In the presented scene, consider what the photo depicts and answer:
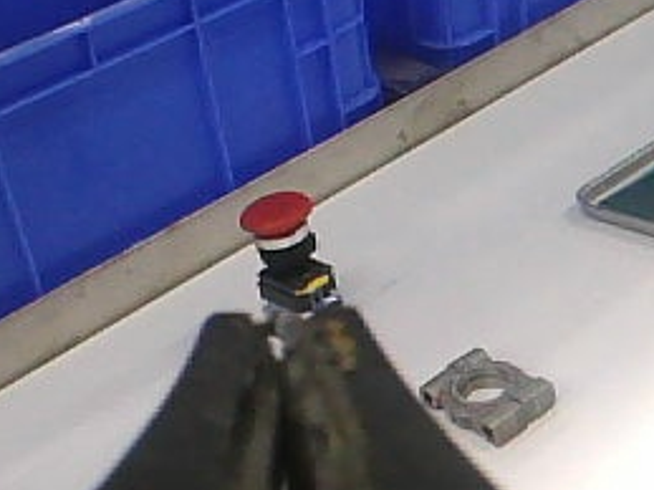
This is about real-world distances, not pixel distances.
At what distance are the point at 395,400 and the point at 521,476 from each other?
0.459m

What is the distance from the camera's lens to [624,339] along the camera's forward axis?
61.0 centimetres

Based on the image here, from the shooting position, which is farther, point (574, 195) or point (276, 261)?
point (574, 195)

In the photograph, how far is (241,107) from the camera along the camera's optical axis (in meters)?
0.757

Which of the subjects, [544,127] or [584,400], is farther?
[544,127]

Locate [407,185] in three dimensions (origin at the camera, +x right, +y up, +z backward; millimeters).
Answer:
(52, 38, -796)

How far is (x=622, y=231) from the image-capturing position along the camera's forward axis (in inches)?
27.18

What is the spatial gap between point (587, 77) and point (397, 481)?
0.820m

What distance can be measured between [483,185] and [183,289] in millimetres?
196

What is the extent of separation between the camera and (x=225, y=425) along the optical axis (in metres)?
0.098

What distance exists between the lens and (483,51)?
2.878ft

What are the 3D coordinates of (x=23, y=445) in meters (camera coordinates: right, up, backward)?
(-0.157, -0.103, -0.650)

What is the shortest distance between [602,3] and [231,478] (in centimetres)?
87.9

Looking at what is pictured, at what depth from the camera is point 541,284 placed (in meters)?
0.666

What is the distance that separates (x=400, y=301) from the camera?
2.245 ft

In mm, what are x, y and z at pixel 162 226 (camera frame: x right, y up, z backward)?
(-100, 11, -755)

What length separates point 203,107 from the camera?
0.738m

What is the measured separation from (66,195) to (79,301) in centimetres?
6.3

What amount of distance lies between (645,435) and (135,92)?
33.4cm

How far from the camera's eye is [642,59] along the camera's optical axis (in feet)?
2.875

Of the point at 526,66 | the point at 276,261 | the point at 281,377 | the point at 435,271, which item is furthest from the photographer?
the point at 526,66

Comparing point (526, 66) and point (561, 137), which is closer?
point (561, 137)

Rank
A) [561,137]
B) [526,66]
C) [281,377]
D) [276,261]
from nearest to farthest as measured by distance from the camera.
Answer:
[281,377]
[276,261]
[561,137]
[526,66]
